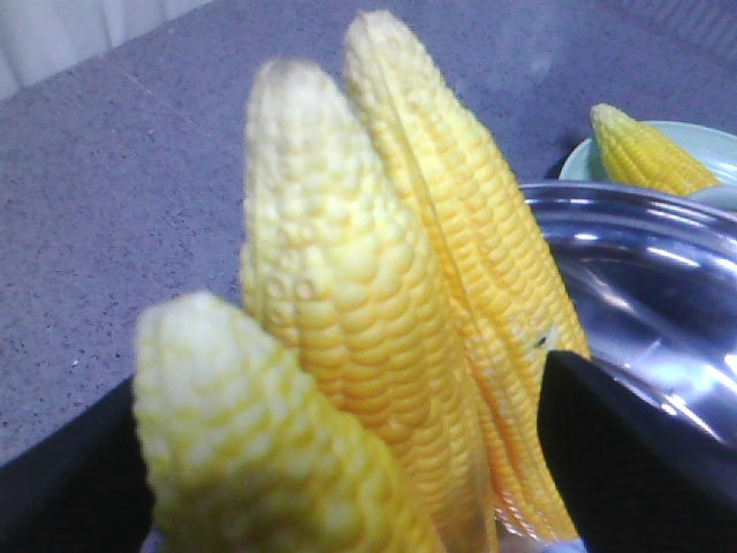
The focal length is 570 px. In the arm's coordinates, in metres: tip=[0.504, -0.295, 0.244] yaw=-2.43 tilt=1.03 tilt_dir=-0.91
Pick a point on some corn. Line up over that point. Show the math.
Corn: pixel (449, 172)
Where the gripper would land: (358, 393)
Gap right in the picture ≈ 0.020 m
Gap up in the picture ≈ 0.049 m
Picture right, in the arm's axes = (cos(yaw), sin(yaw)) = (cos(-2.43), sin(-2.43)) = (-0.757, -0.653)
Picture up, in the arm's axes = (-sin(yaw), cos(yaw)) = (0.653, -0.757)
Move = gap right · picture right + gap up · picture up = 0.020 · (-0.757, -0.653) + 0.049 · (0.653, -0.757) = (0.017, -0.050) m
Target = tip + move = (0.504, -0.295) + (0.017, -0.050) = (0.521, -0.345) m
Distance to move = √(0.017² + (-0.050)²) = 0.053 m
Lined up before the move (within 0.02 m)? 0.053 ≥ 0.02, so no
